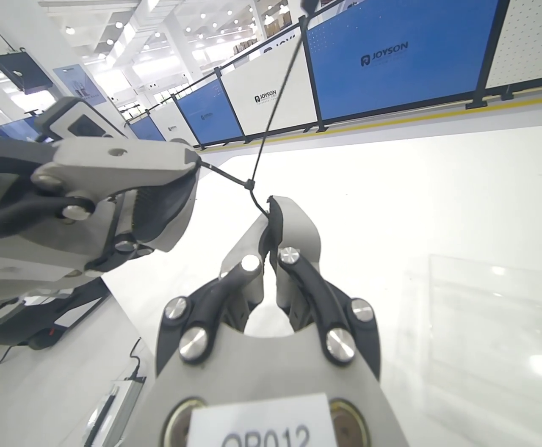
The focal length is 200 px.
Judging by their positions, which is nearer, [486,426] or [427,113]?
[486,426]

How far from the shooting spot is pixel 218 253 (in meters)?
0.350

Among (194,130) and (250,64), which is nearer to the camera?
(250,64)

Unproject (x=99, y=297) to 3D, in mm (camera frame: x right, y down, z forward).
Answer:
(-1182, 565, 1262)

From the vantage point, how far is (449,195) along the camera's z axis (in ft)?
0.911

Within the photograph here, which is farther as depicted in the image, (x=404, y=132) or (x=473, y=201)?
(x=404, y=132)

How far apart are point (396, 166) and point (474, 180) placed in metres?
0.115

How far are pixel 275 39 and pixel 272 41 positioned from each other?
0.152 ft

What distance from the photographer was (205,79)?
8.766ft

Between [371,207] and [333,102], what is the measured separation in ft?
7.564

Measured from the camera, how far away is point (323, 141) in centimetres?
211.3

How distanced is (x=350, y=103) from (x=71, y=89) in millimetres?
4826

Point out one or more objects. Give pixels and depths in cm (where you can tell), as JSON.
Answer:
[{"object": "desk", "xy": [422, 190], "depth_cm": 30.2}, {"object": "zip tie", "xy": [275, 111]}]

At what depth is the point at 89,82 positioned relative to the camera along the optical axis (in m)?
3.532

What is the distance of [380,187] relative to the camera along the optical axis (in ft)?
1.122

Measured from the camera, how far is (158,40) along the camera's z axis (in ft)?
16.919

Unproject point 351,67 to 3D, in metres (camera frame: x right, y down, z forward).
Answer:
(0.766, -1.448, 1.888)

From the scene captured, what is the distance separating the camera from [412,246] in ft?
0.777
